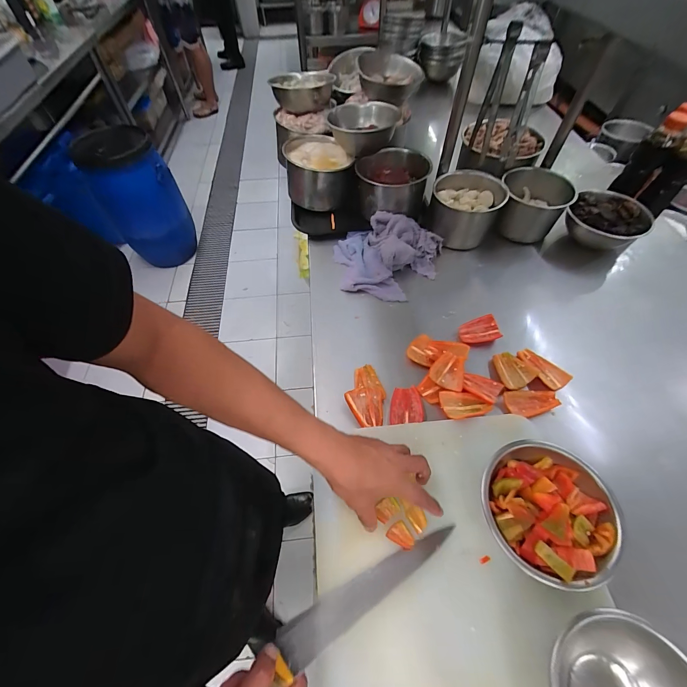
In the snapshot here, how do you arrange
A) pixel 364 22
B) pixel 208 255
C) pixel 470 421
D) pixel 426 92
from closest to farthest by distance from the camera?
1. pixel 470 421
2. pixel 426 92
3. pixel 364 22
4. pixel 208 255

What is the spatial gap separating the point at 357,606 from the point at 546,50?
0.88 meters

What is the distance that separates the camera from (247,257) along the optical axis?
210.6 centimetres

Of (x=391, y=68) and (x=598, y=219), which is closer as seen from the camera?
(x=598, y=219)

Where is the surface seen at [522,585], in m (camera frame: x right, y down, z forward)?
(0.212, 0.287, 0.378)

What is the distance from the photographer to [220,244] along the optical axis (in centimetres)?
217.6

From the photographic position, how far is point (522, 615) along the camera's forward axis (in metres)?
0.36

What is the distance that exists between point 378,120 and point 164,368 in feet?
2.43

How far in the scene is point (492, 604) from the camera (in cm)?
37.5

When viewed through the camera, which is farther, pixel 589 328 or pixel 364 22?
pixel 364 22

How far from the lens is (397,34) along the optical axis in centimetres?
102.0

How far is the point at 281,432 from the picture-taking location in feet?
1.17

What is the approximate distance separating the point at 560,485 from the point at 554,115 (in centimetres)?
121.3

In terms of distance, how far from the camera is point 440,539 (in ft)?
1.33

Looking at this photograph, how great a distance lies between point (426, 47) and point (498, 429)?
131.6 cm

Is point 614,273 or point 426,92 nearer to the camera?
point 614,273

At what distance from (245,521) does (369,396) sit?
0.26 metres

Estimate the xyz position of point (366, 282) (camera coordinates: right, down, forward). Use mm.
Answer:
(49, -131, 681)

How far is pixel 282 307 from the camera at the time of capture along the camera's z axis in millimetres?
1826

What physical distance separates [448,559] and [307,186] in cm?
79.8

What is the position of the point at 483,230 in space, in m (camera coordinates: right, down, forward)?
(0.310, -0.250, 0.707)

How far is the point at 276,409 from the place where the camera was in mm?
354

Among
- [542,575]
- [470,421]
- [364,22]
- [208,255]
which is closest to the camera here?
[542,575]
